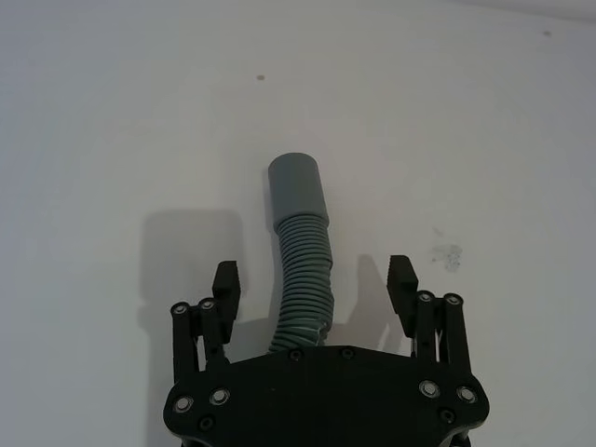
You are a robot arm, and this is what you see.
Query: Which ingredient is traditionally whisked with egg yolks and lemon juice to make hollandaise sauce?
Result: Melted butter
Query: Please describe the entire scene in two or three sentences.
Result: A ribbed hose with a smooth cylindrical end rests on a plain, pale surface bearing a few small marks. A gripper with two open fingers extends into view from the bottom edge, partly covering the hose. Soft shadows fall on the surface around the gripper and the hose.
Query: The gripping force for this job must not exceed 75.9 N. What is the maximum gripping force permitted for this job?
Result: The maximum permitted gripping force is 75.9 N.
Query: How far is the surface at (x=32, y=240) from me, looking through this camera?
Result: about 18.6 centimeters
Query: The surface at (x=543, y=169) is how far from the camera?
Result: about 25.2 centimeters
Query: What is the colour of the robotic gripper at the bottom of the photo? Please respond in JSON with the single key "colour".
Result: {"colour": "black"}
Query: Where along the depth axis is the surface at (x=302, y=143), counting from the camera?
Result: about 23.7 centimeters
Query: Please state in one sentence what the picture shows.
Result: The picture shows a two-fingered gripper positioned over a ribbed, flexible hose that lies on a pale surface.
